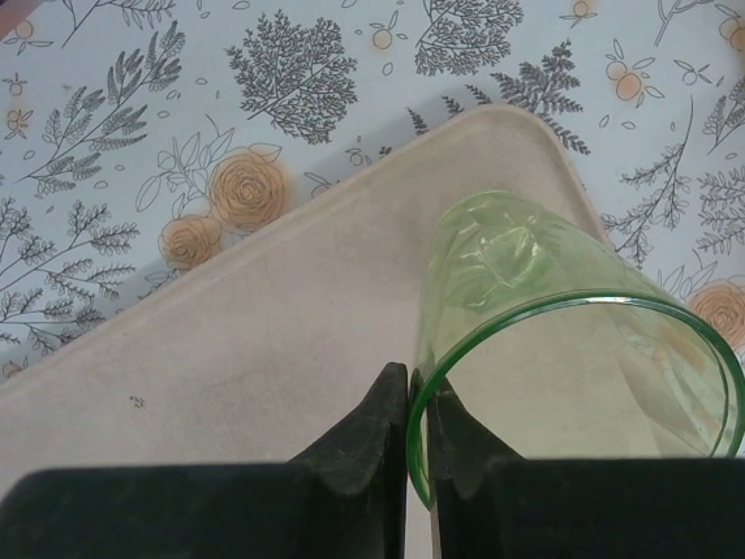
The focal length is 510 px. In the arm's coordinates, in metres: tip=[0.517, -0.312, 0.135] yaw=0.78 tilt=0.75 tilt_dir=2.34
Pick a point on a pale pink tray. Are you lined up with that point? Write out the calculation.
Pale pink tray: at (236, 339)
Spot straight below the gripper: (415, 323)
Error right in the picture ≈ -0.093 m
Error up in the picture ≈ -0.009 m
Picture right, in the arm's axes = (cos(yaw), sin(yaw)) = (cos(0.78), sin(0.78)) = (0.711, 0.703)
Picture up, in the arm's axes = (-sin(yaw), cos(yaw)) = (-0.703, 0.711)
Move = error right × picture right + error up × picture up = -0.093 × (0.711, 0.703) + (-0.009) × (-0.703, 0.711) = (-0.060, -0.072) m
Goal = tip + move = (0.517, -0.312) + (-0.060, -0.072) = (0.457, -0.384) m
Length of the move = √((-0.060)² + (-0.072)²) = 0.094 m
Lined up (within 0.02 m)? 0.094 ≥ 0.02, so no
